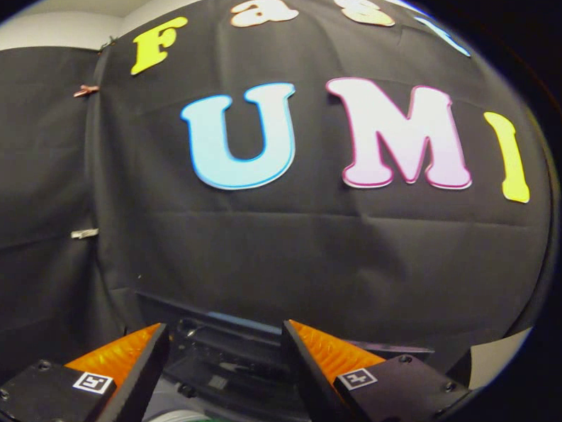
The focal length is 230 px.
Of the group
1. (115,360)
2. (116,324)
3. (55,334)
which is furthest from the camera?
(116,324)

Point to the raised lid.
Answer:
(220, 314)

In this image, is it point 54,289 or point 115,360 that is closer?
point 115,360

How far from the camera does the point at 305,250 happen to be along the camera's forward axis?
1.811 feet

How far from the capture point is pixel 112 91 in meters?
0.658

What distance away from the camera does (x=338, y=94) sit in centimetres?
49.8

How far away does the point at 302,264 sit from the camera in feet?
1.826

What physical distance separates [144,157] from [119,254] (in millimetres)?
437

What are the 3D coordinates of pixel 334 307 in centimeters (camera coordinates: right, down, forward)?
(15.1, 27.4, 54.1)

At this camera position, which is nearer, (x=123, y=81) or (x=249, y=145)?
(x=249, y=145)

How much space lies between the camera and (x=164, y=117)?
0.610 m

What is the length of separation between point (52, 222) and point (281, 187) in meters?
0.821

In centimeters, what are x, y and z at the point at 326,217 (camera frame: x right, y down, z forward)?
(10.7, 1.5, 53.5)

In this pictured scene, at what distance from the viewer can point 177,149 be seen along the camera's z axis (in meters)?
0.610

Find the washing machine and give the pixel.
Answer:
(220, 399)

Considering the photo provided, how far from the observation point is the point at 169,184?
62.5cm

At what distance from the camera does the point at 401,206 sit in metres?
0.490

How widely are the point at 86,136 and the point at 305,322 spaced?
114.3 centimetres

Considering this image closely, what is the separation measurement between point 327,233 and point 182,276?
45.8cm
